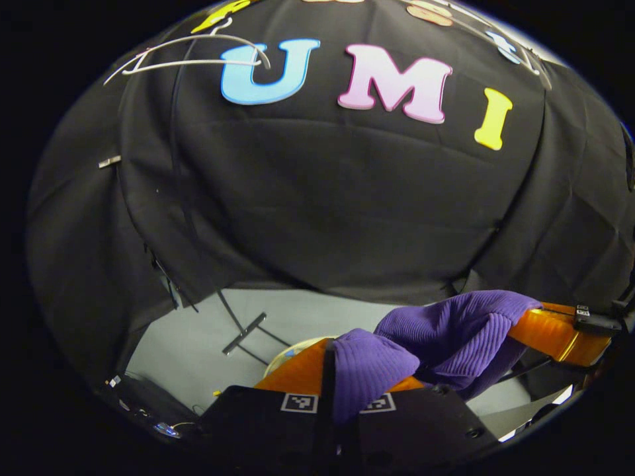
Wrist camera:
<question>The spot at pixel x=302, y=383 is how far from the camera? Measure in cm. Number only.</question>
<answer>7.1</answer>
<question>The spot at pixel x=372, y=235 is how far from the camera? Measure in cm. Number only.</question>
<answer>78.5</answer>
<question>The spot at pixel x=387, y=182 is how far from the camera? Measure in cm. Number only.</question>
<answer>64.8</answer>
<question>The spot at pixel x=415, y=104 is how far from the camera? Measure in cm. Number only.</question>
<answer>46.9</answer>
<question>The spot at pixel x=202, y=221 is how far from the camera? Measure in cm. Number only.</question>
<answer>78.6</answer>
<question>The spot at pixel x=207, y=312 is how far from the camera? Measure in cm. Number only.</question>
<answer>105.6</answer>
